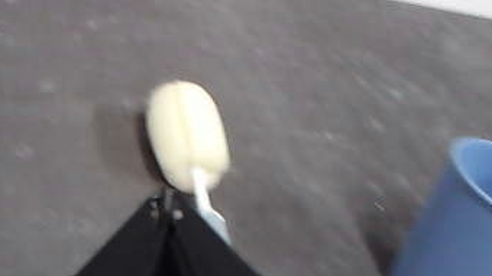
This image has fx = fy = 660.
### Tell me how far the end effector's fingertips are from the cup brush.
~30.7 cm.

